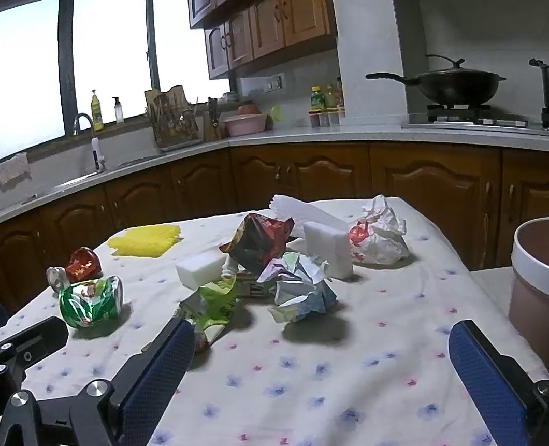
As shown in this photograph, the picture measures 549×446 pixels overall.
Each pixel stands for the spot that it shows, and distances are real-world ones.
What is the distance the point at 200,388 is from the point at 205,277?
174 mm

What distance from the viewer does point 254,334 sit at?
0.292 meters

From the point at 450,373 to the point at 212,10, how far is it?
222.7 cm

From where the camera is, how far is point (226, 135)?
2.131m

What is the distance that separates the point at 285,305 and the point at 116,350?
7.63 inches

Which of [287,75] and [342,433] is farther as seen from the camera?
[287,75]

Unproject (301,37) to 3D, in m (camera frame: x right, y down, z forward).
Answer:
(0.108, -0.934, 1.407)

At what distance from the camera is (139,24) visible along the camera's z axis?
74.09 inches

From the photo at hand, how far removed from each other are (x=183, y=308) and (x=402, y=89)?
3.990ft

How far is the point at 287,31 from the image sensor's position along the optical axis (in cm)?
146.1

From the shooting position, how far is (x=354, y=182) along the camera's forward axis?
3.670ft

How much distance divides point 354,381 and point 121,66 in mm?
2363

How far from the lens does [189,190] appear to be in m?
1.598

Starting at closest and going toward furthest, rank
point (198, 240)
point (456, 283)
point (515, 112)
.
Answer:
point (456, 283), point (198, 240), point (515, 112)

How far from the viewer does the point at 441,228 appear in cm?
89.4

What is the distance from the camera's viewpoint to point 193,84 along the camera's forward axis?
2.193 metres

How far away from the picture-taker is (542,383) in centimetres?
5.4

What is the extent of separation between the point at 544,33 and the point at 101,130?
232.5 centimetres

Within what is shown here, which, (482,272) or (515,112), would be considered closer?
(482,272)

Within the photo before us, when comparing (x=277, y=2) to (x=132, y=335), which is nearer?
(x=132, y=335)

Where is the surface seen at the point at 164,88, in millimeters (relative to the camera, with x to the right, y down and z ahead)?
(-827, -971, 2083)

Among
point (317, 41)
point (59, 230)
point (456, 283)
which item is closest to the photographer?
point (456, 283)

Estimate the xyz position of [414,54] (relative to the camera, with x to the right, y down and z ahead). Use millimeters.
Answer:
(576, -739, 1139)
